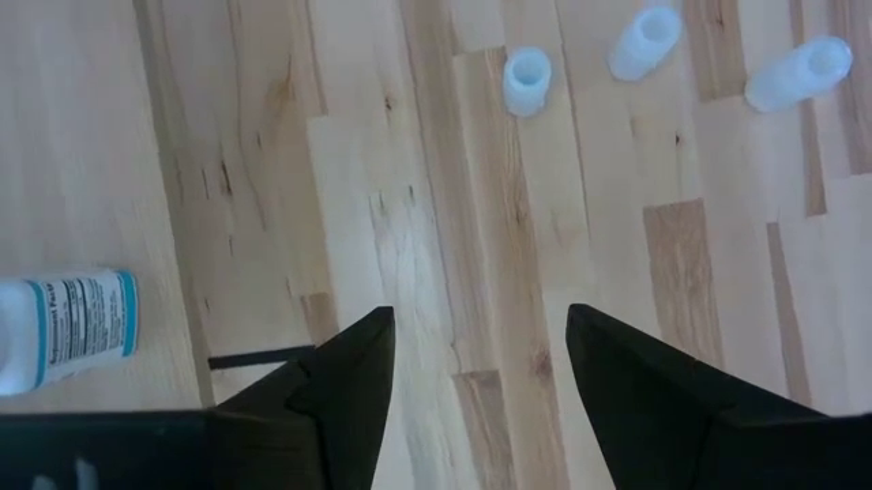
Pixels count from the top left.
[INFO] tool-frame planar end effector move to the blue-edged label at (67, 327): left: 0.182 metres, then down: 0.047 metres
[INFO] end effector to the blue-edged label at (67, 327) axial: 0.079 metres
